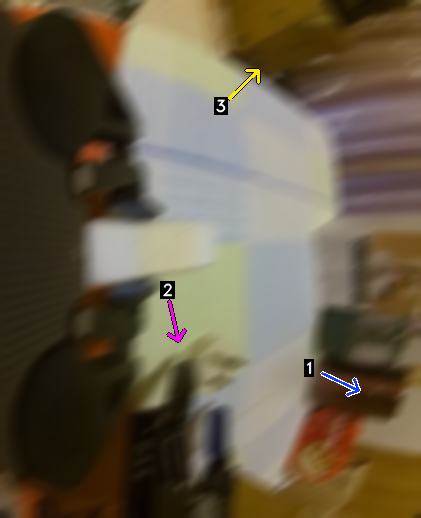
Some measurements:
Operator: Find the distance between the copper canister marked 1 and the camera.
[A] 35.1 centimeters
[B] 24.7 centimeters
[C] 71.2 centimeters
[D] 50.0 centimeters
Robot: A
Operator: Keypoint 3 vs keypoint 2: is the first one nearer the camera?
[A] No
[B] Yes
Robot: A
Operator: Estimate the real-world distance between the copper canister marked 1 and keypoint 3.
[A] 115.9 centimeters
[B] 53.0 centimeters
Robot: A
